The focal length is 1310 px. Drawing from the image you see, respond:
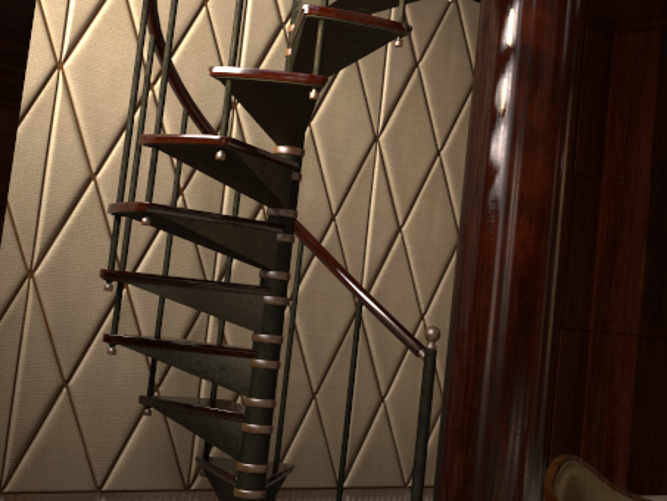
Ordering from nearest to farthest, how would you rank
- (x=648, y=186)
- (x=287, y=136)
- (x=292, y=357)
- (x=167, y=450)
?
1. (x=287, y=136)
2. (x=167, y=450)
3. (x=292, y=357)
4. (x=648, y=186)

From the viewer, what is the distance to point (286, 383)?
12.9 ft

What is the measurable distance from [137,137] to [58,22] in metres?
0.41

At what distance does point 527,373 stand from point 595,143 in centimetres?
187

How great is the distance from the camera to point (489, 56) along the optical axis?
3686 mm

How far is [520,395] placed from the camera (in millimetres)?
3583

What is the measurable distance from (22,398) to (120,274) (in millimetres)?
533

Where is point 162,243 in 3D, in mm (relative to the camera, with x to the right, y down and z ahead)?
(-506, -22, 3933)

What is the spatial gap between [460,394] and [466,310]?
230mm

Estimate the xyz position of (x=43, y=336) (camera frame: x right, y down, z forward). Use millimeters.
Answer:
(-798, 234, 3697)

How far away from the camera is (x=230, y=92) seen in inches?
123

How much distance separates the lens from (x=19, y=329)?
12.0 ft

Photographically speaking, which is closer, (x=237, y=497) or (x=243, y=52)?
(x=237, y=497)

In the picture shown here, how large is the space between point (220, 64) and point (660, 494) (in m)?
2.50

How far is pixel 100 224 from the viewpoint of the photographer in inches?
149

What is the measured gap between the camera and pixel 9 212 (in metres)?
3.63

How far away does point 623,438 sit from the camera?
504 cm

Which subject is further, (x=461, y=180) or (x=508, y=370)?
(x=461, y=180)

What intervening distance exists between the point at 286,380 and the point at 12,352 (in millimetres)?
789

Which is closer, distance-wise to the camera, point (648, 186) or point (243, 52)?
point (243, 52)

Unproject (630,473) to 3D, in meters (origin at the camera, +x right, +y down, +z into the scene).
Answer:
(1.14, 0.85, 5.03)

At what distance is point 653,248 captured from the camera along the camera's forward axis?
5081mm

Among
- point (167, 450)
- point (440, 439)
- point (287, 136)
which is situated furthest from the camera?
point (167, 450)
